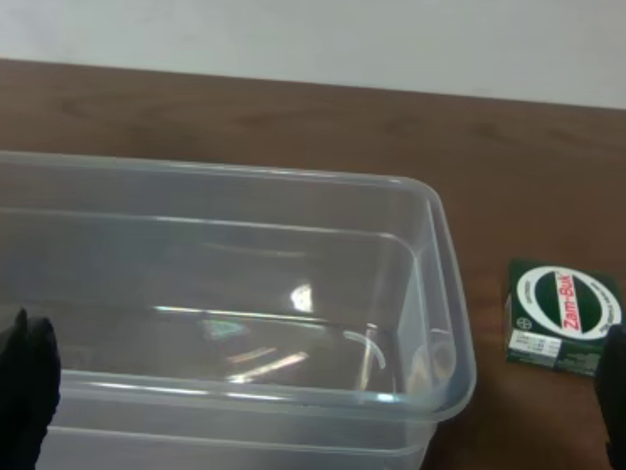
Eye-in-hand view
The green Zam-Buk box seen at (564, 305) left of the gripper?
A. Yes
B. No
B.

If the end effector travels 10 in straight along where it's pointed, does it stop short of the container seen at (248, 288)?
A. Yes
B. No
B.

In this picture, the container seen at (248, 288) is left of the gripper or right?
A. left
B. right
A.

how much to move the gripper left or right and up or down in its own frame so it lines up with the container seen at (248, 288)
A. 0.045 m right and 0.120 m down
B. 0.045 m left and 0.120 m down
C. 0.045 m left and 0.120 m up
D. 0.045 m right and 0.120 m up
B.

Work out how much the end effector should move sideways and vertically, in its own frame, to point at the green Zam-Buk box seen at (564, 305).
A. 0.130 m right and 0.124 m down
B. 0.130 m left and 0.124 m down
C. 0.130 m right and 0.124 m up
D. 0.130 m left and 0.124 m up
A.

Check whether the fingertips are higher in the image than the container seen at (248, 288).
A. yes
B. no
B.

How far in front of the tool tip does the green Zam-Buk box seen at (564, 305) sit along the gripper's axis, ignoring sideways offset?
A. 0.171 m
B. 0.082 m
A.

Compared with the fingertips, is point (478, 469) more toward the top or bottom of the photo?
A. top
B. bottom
B.

